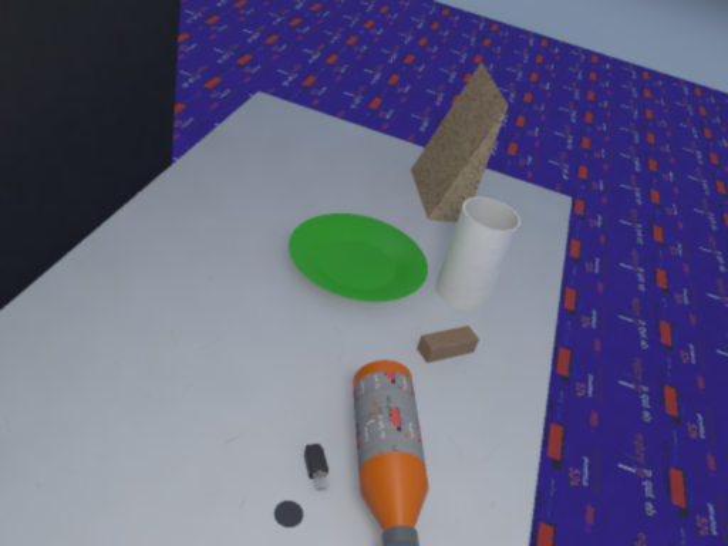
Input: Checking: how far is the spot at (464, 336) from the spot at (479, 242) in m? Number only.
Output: 0.109
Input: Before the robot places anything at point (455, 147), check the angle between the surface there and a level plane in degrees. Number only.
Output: 73
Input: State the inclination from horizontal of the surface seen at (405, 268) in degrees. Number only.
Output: 23
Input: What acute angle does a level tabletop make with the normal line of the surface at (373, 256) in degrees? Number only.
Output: 90
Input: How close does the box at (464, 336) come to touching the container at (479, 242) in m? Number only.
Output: 0.054
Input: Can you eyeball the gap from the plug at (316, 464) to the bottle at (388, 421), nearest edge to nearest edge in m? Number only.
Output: 0.027
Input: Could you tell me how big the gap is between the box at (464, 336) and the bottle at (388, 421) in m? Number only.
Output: 0.069
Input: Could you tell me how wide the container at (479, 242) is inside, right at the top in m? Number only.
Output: 0.064
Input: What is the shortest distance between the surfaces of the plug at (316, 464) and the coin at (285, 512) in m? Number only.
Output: 0.019
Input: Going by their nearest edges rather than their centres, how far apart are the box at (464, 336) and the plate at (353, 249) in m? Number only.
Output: 0.063
